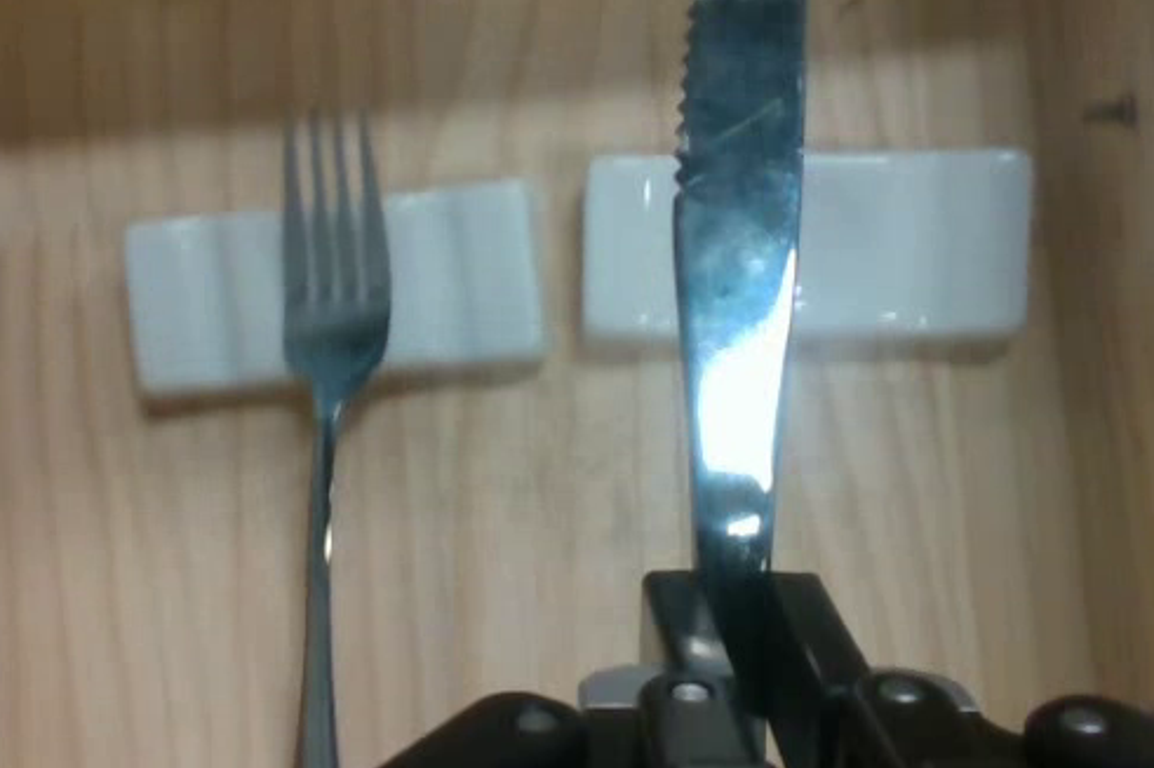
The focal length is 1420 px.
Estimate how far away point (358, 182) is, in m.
0.37
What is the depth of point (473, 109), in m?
0.38
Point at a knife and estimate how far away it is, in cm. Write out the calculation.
Position in the image: (741, 236)
Endpoints: (675, 202), (799, 208)
Apparent size = sqrt((799 - 675)**2 + (208 - 202)**2) = 124 px
True size ~ 1.5 cm
Depth = focal length * true size / apparent size = 1420 * 1.5 / 124 = 17.2 cm
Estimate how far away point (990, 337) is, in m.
0.35
